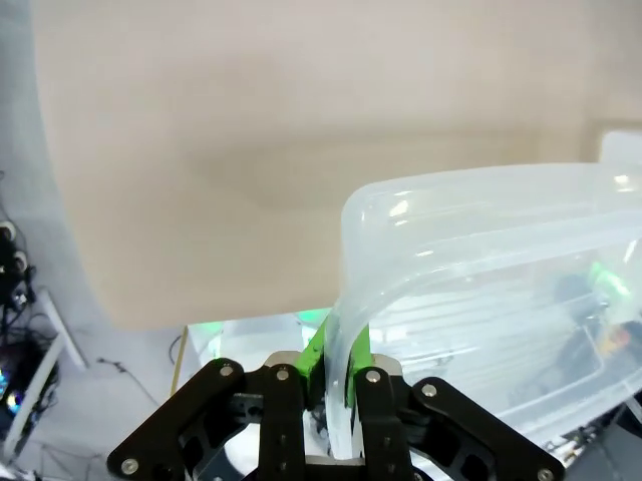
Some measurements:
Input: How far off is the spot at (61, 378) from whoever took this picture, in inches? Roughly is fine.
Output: It's 49 in away.
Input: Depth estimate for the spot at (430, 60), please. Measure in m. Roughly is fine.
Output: Its depth is about 0.31 m.
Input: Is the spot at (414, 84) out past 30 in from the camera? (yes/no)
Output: No.
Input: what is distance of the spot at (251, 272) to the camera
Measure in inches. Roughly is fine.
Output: Approximately 15 in.
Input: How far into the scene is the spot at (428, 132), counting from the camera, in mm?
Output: Around 353 mm.
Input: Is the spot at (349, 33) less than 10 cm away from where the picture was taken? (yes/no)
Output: No.
